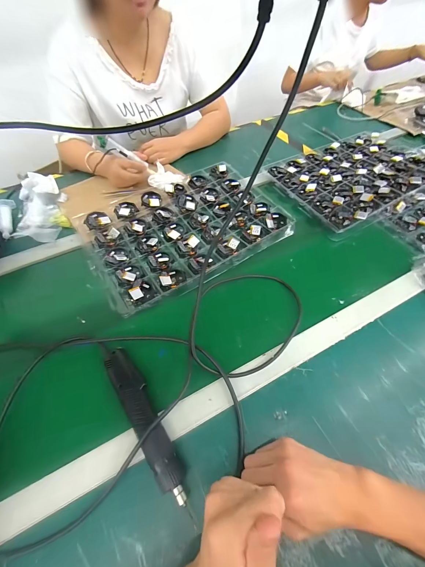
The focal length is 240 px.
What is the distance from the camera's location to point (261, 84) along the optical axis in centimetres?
125.1

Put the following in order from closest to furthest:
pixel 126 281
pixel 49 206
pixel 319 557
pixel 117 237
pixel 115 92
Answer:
pixel 319 557
pixel 126 281
pixel 117 237
pixel 49 206
pixel 115 92

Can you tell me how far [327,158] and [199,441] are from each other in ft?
2.554

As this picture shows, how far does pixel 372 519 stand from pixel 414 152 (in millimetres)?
867

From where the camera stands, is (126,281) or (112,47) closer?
(126,281)

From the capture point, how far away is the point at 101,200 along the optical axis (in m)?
0.643

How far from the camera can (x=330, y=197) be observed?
596mm

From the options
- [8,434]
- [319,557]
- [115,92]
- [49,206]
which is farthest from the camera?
[115,92]

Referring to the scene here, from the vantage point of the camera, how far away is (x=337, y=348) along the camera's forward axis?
0.398 meters

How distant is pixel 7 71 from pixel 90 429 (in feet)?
2.940

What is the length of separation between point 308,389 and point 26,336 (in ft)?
2.099

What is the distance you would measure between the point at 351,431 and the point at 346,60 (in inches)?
59.69

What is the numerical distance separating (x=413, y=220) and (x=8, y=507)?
87.4 centimetres

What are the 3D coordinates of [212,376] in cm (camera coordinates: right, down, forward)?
(0.0, 15.3, 39.4)

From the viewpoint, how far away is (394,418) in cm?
34.1

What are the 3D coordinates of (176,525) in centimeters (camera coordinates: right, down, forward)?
(-4.2, 27.6, 27.6)

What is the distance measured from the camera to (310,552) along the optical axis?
0.877 ft

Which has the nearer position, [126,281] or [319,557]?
[319,557]

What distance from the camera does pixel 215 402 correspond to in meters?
0.358

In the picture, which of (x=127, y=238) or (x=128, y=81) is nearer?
(x=127, y=238)

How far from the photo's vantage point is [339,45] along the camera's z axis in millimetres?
1063

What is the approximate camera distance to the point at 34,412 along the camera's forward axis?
37.2cm

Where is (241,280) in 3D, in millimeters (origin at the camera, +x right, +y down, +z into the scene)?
(62, -6, 519)
